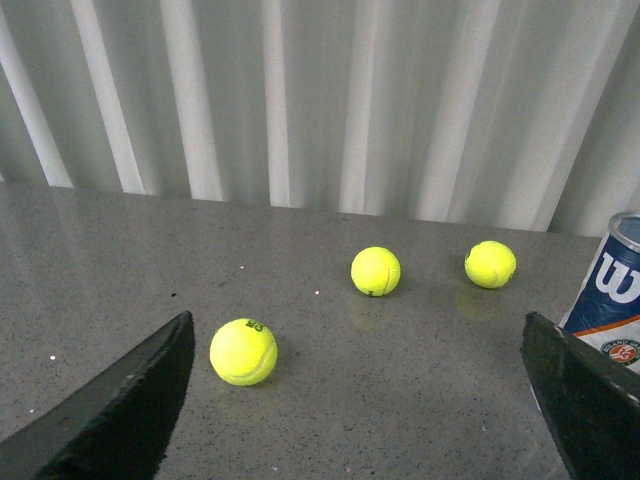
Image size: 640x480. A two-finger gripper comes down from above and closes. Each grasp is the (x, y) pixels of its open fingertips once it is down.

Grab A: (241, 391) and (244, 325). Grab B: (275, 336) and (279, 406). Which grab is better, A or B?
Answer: A

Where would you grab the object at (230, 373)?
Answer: [[204, 373], [283, 341]]

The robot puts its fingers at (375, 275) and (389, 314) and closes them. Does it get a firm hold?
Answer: No

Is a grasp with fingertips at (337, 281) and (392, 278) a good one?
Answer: No

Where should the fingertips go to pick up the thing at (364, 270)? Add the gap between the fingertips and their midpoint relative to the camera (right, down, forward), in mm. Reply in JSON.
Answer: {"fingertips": [[349, 275], [402, 273]], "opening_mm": 74, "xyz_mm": [76, 39, 534]}

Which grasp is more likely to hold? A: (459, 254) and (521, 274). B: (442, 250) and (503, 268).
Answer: A

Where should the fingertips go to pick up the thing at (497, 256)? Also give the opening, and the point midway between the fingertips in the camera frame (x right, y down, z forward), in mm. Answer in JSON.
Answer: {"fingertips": [[457, 257], [520, 276]], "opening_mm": 87, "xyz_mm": [240, 30, 566]}

